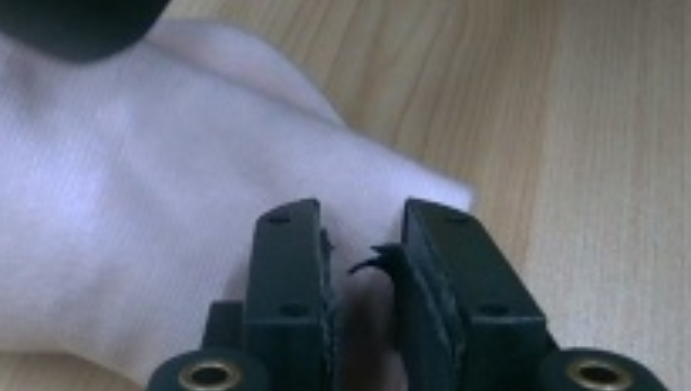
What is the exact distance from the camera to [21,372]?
115 millimetres

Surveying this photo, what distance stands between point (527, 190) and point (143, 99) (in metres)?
0.076

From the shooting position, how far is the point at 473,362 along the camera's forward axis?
68 millimetres

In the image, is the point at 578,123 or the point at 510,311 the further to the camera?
the point at 578,123

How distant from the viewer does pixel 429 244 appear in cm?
8.5

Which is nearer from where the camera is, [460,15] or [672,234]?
[672,234]

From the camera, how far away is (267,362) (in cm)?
6.7

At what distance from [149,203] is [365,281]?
31 mm

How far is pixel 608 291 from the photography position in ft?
0.425

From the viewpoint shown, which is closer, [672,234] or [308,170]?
[308,170]

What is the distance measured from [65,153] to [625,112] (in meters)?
0.111

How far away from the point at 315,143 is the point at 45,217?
4.0 centimetres

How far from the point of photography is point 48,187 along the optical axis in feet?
0.339

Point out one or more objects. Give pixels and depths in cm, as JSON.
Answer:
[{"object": "pale pink cloth", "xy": [82, 227], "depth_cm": 10.3}]

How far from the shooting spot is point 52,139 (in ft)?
0.341

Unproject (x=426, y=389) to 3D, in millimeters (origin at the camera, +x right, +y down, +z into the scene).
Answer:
(9, 21, 77)

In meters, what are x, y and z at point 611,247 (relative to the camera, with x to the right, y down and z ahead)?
(0.048, 0.010, 0.135)

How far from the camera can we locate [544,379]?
64 millimetres
